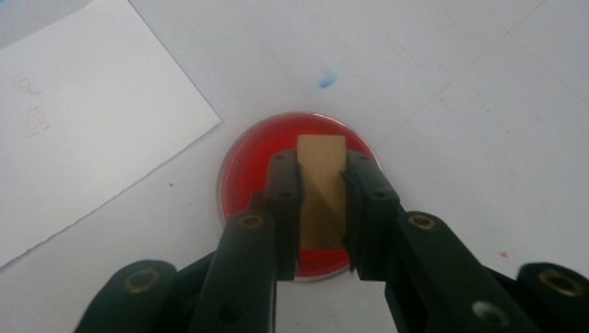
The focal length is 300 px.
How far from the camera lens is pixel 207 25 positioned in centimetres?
17.3

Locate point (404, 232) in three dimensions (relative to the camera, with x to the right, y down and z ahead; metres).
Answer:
(0.025, 0.015, 0.068)

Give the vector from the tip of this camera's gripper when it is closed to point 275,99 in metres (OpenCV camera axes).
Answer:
(-0.019, -0.043, 0.053)

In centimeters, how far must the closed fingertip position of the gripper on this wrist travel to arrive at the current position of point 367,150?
4.6

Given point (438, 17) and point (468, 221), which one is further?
point (438, 17)

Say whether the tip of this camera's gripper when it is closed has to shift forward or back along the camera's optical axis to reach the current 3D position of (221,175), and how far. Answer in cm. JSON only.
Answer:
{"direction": "forward", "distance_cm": 3.9}

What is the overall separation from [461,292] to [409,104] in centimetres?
13.9

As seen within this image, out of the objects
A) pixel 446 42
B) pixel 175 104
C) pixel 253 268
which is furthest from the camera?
pixel 446 42

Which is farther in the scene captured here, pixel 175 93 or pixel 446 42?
pixel 446 42

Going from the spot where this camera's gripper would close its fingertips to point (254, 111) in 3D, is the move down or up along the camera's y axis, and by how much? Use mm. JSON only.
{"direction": "up", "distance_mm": 36}

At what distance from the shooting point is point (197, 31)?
171mm

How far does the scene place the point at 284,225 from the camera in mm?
76

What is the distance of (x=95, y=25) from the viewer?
0.545 ft

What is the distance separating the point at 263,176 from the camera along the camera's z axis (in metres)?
0.14

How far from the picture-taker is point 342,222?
0.09 m

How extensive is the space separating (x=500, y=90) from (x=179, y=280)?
0.20 meters

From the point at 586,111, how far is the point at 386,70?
0.13 meters

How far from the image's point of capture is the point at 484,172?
0.548ft

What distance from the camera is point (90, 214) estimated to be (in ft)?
0.46

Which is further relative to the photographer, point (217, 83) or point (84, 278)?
point (217, 83)

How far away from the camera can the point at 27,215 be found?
0.455 ft

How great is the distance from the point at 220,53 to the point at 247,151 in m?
0.07

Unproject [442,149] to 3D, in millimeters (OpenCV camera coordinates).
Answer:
(83, -10, 168)

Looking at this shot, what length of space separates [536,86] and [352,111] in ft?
0.40

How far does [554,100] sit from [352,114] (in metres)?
0.13

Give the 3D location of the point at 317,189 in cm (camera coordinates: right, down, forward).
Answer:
(0.7, 0.7, 9.5)

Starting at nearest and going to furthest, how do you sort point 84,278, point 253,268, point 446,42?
1. point 253,268
2. point 84,278
3. point 446,42
